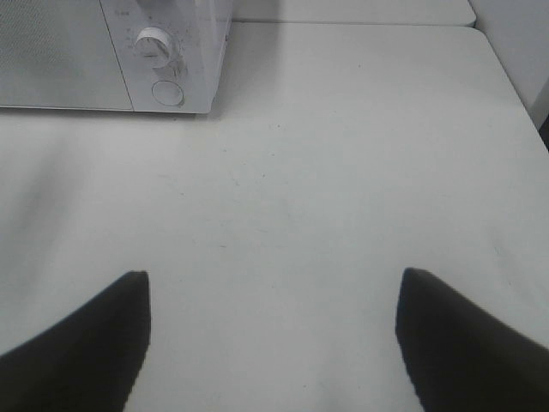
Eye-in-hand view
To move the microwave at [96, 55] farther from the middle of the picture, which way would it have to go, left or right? left
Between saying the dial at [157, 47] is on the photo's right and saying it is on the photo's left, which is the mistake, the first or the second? the first
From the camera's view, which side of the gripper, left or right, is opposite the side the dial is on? right
